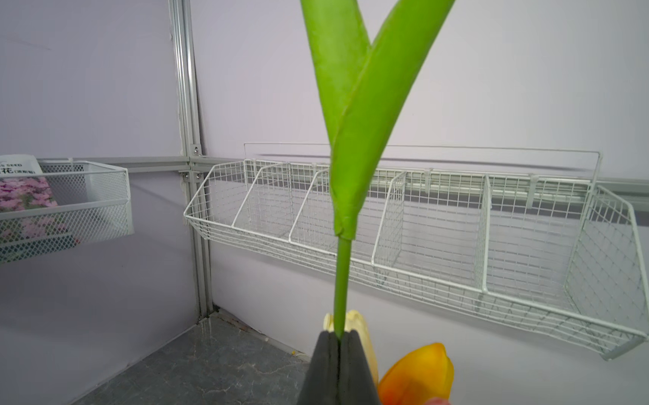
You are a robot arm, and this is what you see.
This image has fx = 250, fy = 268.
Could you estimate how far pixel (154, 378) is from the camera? 502 millimetres.
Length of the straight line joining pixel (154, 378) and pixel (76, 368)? 138 millimetres.
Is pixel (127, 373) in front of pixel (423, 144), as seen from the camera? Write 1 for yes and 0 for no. 0
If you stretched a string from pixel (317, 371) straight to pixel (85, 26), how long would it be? 681 millimetres.
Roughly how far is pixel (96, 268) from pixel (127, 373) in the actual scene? 203 millimetres.
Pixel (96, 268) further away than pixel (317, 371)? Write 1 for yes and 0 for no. 1
